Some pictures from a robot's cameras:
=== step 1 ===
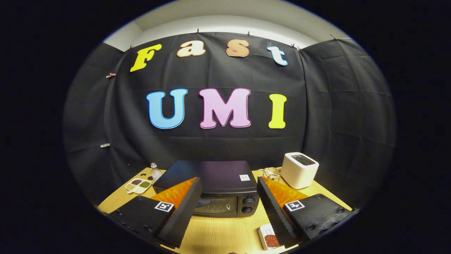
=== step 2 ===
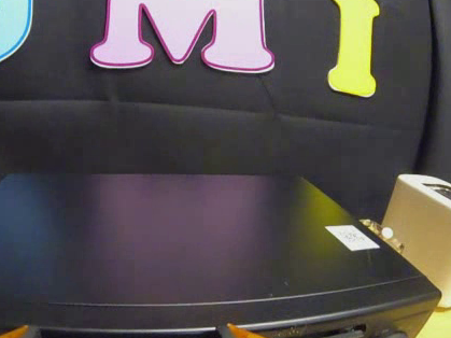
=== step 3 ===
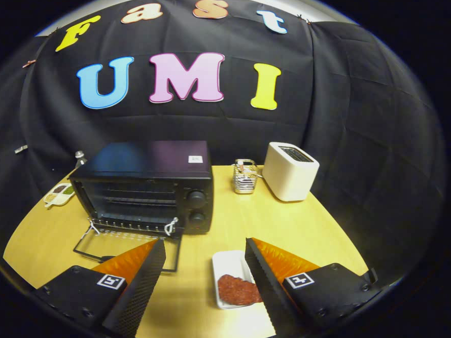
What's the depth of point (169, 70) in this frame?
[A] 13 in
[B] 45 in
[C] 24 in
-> [C] 24 in
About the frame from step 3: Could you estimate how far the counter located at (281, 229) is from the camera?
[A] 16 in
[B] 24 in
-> [A] 16 in
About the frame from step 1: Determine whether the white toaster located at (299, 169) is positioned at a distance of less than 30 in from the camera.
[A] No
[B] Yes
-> [B] Yes
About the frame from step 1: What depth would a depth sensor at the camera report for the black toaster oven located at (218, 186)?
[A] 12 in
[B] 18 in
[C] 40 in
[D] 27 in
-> [A] 12 in
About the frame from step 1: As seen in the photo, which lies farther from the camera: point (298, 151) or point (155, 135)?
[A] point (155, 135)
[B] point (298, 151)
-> [B] point (298, 151)
